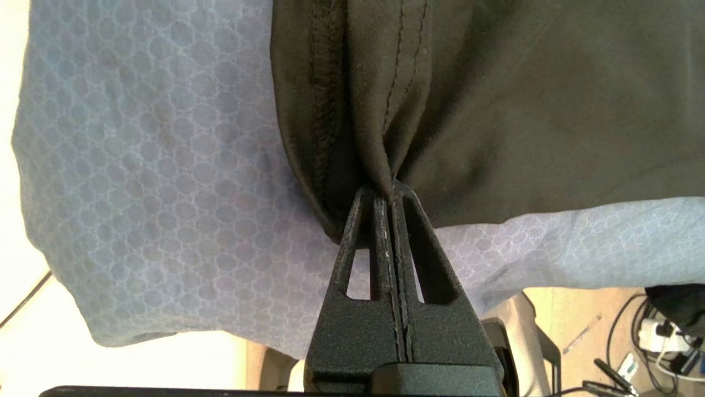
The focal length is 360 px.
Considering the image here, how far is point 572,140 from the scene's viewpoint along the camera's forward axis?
0.489ft

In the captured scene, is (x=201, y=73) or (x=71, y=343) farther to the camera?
(x=71, y=343)

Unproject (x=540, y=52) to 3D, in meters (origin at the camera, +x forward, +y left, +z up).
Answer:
(0.132, -0.069, 0.056)

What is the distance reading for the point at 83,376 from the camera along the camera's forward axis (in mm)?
585

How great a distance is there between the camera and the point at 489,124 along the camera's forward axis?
0.446 ft

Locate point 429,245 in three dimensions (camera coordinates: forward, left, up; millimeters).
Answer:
(99, -21, -12)

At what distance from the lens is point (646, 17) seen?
13.8 cm

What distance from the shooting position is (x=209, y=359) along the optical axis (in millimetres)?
651

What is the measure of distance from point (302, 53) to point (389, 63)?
0.028 m

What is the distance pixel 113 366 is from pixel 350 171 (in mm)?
678

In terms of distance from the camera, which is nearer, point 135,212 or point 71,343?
point 135,212

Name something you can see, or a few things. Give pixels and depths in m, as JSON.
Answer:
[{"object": "black hem", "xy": [384, 187], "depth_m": 0.113}]

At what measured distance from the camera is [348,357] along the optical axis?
0.232 ft

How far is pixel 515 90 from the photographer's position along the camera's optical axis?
0.135 meters

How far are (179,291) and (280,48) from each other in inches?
3.70

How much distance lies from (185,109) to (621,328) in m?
1.345

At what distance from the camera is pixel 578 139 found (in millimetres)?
150
